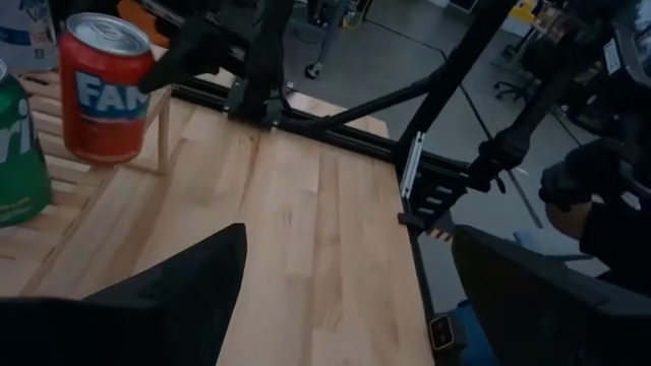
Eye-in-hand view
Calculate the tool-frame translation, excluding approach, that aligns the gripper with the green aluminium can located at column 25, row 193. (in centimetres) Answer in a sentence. To center the green aluminium can located at column 25, row 193 on the tool axis, the gripper moves 23.3 centimetres to the left and 3.2 centimetres down.
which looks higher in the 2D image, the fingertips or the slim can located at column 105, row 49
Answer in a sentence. The slim can located at column 105, row 49 is higher in the 2D image.
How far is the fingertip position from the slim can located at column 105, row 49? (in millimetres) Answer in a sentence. The distance separating the slim can located at column 105, row 49 from the fingertips is 250 millimetres.
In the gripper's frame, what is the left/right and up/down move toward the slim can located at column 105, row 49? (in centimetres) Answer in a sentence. The sideways and vertical offset from the gripper's axis to the slim can located at column 105, row 49 is 17.5 centimetres to the left and 6.9 centimetres up.
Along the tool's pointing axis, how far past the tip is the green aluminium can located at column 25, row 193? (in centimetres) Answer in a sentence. To be level with the green aluminium can located at column 25, row 193, the gripper must still advance 12.7 centimetres.
